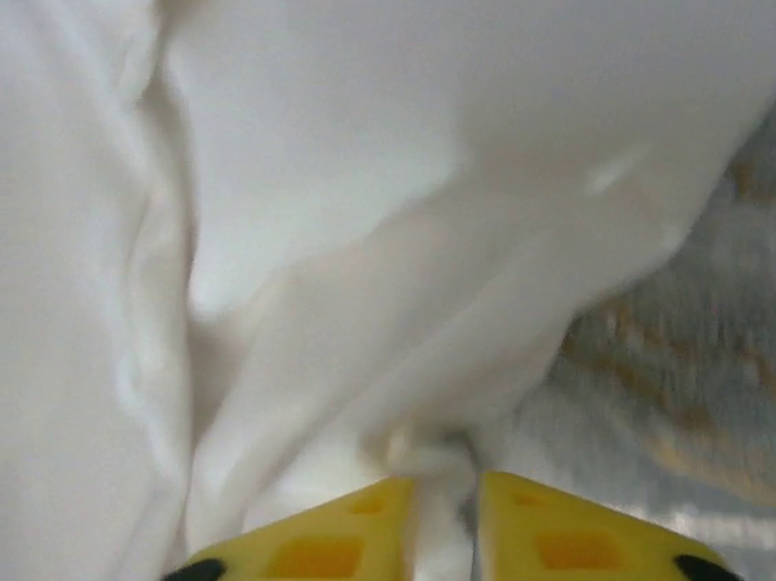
**Question:** Is the pointing axis of your fingers within 2 cm of the white cloth at (320,202)? True or false?
**Answer:** False

**Question:** With 6 cm more along my pointing direction, would I still be short of the white cloth at (320,202)? True or false?
**Answer:** False

